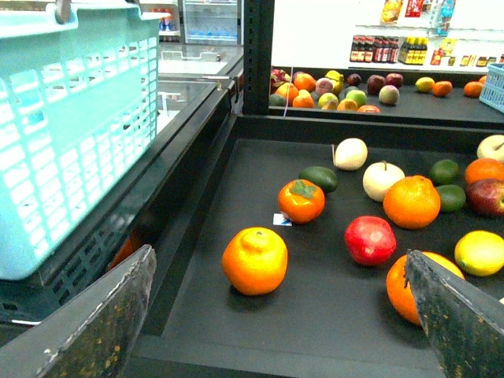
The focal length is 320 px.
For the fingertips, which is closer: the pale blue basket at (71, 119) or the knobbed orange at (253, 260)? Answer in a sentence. Closest is the pale blue basket.
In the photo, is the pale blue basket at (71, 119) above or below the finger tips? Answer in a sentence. In the photo, the pale blue basket at (71, 119) is above the finger tips.
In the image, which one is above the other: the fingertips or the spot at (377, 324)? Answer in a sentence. In the image, the fingertips are above the spot at (377, 324).
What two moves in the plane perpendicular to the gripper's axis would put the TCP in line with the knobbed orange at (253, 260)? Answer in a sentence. The gripper should go 0.5 cm to the left and 24.1 cm down.
